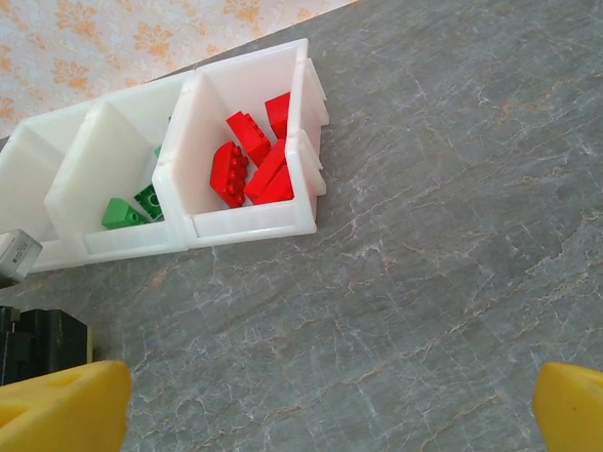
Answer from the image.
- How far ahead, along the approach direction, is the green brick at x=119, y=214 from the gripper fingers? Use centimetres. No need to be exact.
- 29 centimetres
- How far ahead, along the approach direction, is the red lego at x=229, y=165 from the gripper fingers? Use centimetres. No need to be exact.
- 30 centimetres
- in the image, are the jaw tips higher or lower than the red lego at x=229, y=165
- lower
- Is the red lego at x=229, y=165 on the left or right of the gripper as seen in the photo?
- left
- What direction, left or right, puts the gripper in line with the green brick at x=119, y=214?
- left
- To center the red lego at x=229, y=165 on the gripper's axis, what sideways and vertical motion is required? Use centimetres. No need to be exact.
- 10 centimetres to the left, then 4 centimetres down
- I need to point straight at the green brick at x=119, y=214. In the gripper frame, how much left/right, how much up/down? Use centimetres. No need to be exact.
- 21 centimetres to the left, then 8 centimetres down
